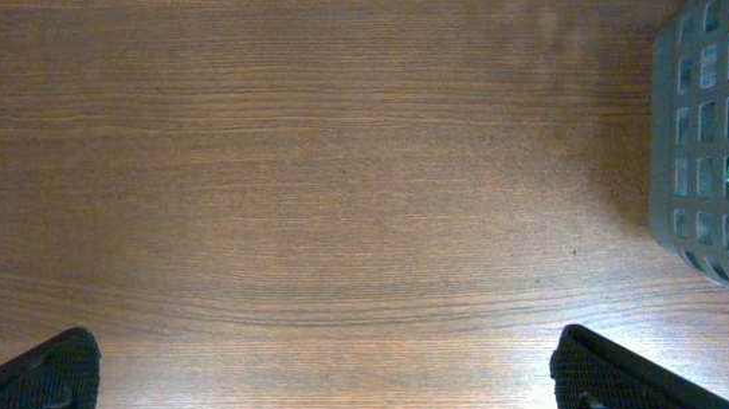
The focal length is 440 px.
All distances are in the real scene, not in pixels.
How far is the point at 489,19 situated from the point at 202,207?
0.280 metres

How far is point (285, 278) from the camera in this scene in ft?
1.177

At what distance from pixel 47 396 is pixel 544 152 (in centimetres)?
35.9

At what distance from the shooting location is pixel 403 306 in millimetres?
363

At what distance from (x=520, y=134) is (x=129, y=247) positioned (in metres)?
0.335

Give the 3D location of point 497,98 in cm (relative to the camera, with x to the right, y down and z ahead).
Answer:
(10.7, -8.6, 35.7)

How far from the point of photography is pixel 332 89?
1.156 ft

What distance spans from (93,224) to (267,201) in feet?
0.486

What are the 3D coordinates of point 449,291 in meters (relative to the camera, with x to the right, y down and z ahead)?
(0.069, 0.072, 0.364)

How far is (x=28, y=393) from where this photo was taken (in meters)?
0.069

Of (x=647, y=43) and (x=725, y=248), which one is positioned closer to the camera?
(x=725, y=248)

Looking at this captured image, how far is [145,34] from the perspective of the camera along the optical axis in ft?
1.132

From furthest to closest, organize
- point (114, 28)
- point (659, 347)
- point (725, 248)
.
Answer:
point (659, 347) > point (114, 28) > point (725, 248)

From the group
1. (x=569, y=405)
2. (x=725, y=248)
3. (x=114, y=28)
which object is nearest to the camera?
(x=569, y=405)

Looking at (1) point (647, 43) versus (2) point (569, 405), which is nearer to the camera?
(2) point (569, 405)

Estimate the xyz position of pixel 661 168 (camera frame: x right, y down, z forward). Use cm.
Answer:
(23.1, -2.8, 34.9)

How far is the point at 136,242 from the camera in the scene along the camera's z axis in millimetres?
353

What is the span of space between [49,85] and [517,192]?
1.302ft

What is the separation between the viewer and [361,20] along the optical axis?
35.0 centimetres

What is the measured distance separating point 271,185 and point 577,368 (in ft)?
0.968

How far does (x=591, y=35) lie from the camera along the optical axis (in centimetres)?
35.7

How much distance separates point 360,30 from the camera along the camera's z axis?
351mm

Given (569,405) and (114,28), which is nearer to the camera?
(569,405)
